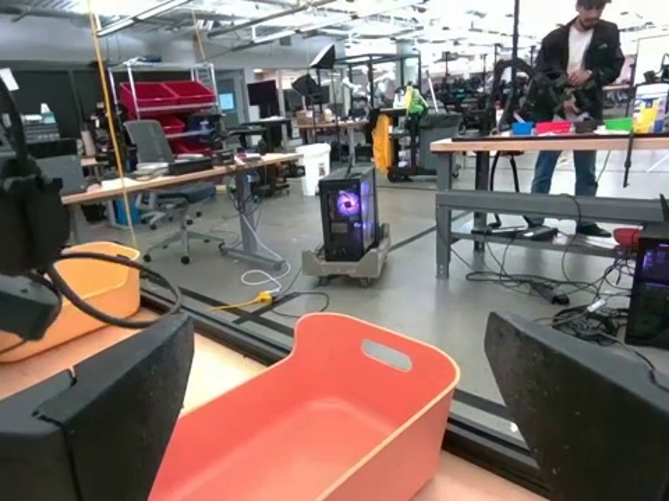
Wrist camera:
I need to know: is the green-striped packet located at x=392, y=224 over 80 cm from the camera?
There isn't a green-striped packet in this view.

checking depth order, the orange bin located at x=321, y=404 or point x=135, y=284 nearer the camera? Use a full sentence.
Between the orange bin located at x=321, y=404 and point x=135, y=284, the one that comes first in depth is the orange bin located at x=321, y=404.

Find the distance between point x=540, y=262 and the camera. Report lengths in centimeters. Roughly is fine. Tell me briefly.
Measured from the camera, point x=540, y=262 is 273 cm away.

